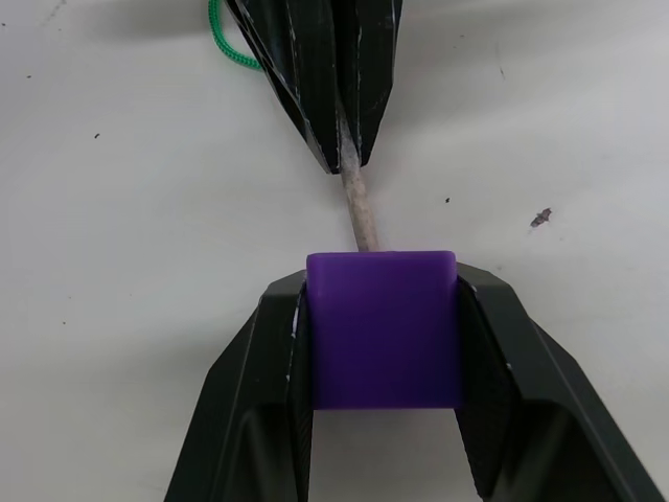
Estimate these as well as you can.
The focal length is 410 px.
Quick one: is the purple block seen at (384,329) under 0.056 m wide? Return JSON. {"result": true}
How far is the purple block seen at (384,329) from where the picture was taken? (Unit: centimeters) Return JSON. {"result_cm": 7.6}
